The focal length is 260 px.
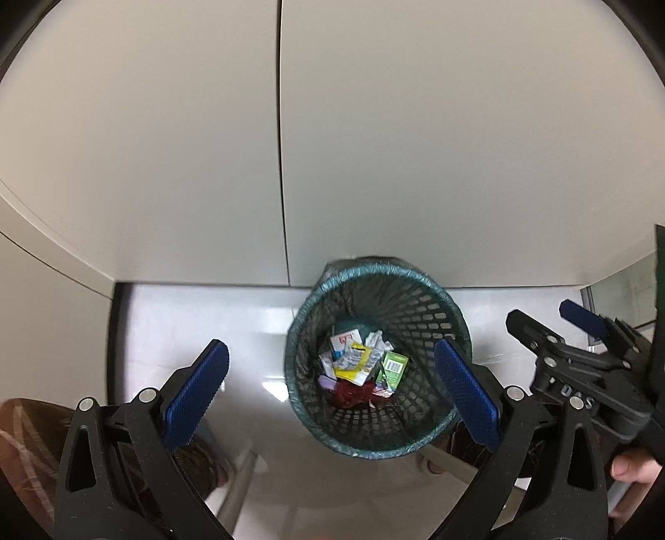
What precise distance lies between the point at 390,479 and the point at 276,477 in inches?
10.95

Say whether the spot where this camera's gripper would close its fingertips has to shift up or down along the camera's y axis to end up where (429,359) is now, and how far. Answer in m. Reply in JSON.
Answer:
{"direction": "down", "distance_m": 0.120}

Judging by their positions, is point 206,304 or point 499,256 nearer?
point 499,256

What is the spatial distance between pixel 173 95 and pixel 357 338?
52.3 cm

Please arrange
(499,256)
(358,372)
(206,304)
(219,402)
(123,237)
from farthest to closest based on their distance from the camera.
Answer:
(206,304) > (219,402) > (358,372) > (499,256) > (123,237)

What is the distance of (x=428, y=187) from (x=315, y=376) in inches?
17.17

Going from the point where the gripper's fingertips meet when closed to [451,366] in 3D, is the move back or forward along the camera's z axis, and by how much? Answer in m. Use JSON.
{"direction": "back", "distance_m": 0.038}

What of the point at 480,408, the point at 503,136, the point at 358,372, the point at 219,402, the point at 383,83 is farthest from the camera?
the point at 219,402

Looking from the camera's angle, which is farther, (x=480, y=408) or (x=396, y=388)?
(x=396, y=388)

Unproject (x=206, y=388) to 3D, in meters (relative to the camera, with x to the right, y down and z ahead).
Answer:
(-0.049, 0.046, 0.085)

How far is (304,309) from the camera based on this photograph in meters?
0.332

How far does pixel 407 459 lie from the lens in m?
0.490

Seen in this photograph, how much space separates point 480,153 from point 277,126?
0.158 meters

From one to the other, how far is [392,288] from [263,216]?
24.0 centimetres

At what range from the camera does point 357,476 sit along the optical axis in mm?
468

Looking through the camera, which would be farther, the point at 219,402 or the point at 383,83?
the point at 219,402

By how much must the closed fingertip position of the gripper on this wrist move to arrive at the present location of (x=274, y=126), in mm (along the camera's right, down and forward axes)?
(-37, -134, 21)

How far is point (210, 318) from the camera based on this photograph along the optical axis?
551 mm

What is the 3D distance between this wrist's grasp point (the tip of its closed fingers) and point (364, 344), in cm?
44.4

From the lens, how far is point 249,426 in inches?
19.06

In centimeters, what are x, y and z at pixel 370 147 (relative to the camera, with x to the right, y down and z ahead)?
(3.0, -9.3, 17.3)

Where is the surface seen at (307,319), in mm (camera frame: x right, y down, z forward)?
(-30, 63, 344)

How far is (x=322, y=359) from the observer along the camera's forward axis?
535 millimetres

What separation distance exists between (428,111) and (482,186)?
11.0 centimetres

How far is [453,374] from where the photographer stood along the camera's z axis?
0.090 meters

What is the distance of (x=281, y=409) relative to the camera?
508mm

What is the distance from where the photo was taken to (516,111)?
117 millimetres
